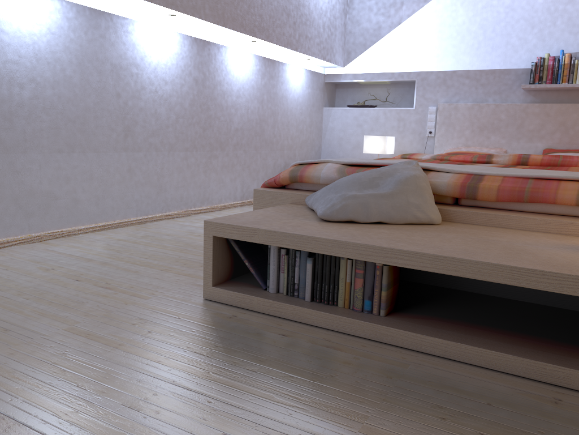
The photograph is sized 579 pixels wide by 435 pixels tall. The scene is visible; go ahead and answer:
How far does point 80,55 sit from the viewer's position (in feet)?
9.37

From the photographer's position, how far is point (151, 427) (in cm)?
107

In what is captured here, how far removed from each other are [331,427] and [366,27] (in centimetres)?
484

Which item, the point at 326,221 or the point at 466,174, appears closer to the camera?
the point at 326,221

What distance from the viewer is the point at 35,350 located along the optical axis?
55.9 inches

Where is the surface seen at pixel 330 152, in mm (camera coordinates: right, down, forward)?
(457, -722, 5595)

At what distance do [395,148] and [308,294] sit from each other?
3.75 metres

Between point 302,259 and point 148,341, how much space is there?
0.58m

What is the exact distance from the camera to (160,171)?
3508 millimetres

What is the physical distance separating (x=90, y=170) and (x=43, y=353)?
1.80 metres

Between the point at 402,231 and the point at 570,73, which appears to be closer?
the point at 402,231

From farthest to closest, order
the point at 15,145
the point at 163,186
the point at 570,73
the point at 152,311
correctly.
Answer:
1. the point at 570,73
2. the point at 163,186
3. the point at 15,145
4. the point at 152,311

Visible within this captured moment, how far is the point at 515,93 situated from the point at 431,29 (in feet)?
3.36

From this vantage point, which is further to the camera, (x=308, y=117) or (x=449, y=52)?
(x=308, y=117)

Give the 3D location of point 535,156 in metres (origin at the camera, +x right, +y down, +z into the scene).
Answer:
(1.76, -0.44, 3.59)

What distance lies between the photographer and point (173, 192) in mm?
3650

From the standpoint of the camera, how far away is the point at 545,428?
3.70ft

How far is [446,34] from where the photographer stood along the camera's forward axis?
15.9ft

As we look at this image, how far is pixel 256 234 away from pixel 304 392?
2.13 ft

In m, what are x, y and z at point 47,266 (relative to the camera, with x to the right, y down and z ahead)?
(-1.10, 0.22, 2.27)

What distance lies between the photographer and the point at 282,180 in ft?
8.25

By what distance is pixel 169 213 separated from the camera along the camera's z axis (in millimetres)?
3613

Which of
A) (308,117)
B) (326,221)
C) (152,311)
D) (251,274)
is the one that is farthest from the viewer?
(308,117)
